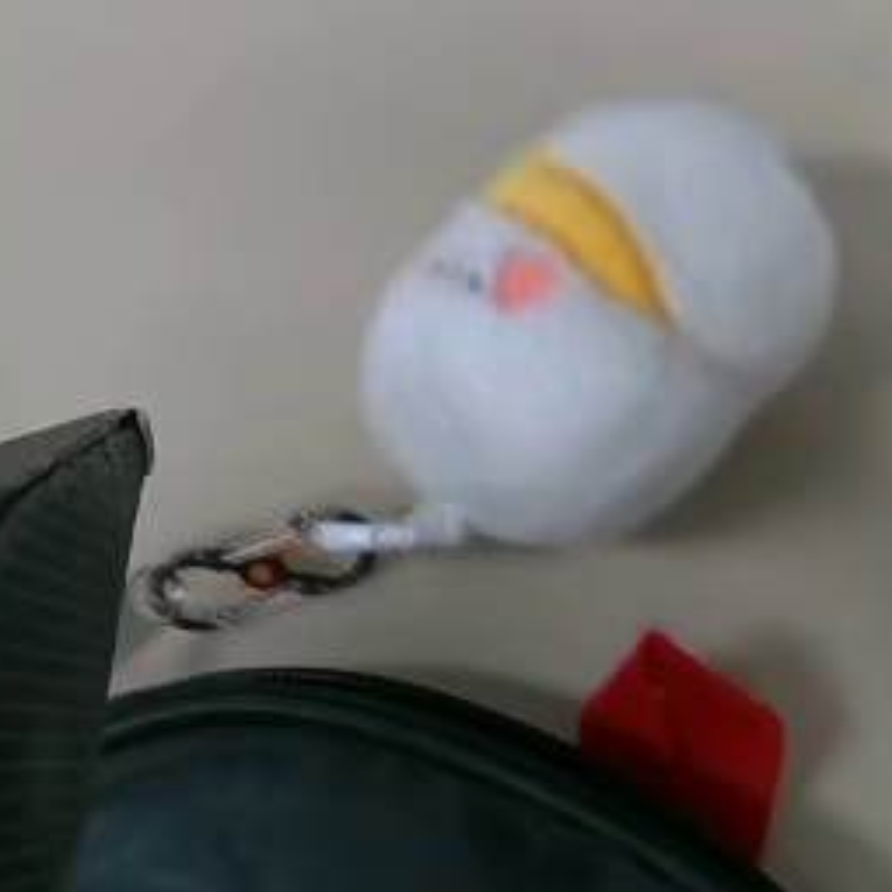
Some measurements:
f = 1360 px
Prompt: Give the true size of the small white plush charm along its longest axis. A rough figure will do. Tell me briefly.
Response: My estimate is 0.06 m.

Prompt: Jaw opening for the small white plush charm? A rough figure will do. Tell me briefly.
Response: About 0.04 m, judging by the image.

